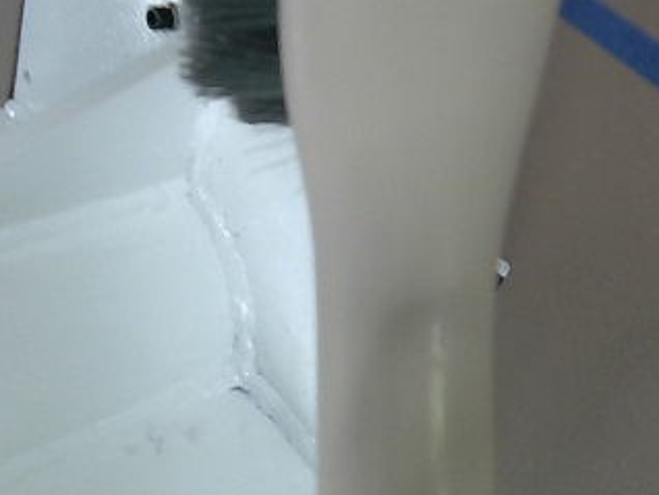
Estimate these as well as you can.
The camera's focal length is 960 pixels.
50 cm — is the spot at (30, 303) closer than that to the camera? Yep.
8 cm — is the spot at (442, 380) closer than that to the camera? Nope.
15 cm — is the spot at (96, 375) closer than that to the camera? Nope.
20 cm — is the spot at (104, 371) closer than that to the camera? Nope.
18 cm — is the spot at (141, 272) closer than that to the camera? Nope.
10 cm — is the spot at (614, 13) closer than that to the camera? Nope.
